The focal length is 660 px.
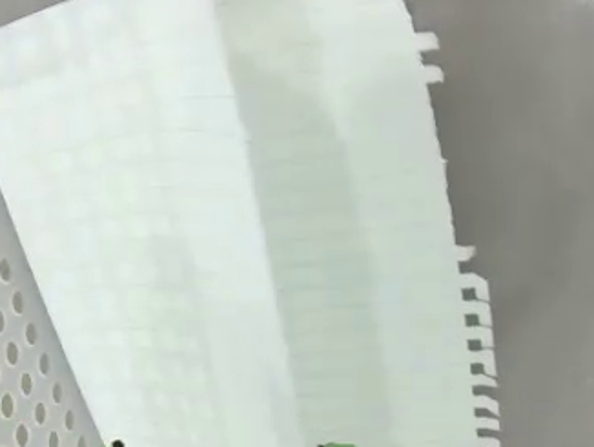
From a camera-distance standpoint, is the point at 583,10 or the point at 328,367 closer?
the point at 583,10

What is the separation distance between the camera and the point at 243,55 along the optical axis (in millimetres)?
171

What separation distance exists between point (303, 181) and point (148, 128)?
46mm

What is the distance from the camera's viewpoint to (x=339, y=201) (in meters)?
0.18

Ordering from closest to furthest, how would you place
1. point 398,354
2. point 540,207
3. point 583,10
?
point 583,10, point 540,207, point 398,354

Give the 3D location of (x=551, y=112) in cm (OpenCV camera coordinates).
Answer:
(6.7, -3.0, 16.5)

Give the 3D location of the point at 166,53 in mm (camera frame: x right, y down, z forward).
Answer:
(-34, -46, 173)

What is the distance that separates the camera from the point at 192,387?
0.21 metres

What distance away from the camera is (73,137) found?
0.19 m

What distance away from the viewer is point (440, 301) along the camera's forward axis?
0.19 meters

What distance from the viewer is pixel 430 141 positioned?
0.17m

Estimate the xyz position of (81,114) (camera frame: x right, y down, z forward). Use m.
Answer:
(-0.062, -0.033, 0.183)

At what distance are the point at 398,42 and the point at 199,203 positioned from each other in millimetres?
71

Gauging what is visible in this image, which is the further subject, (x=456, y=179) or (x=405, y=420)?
(x=405, y=420)

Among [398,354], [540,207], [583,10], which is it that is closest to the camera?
[583,10]

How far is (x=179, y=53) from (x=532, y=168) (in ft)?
0.33

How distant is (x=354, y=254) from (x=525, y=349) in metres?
0.06

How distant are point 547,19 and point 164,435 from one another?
0.18m

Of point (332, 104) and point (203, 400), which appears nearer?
point (332, 104)

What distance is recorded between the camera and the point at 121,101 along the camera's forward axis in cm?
18.0

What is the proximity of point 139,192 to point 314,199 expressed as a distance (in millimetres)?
51

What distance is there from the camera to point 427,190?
0.18 m

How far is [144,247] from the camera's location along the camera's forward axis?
19.6 centimetres
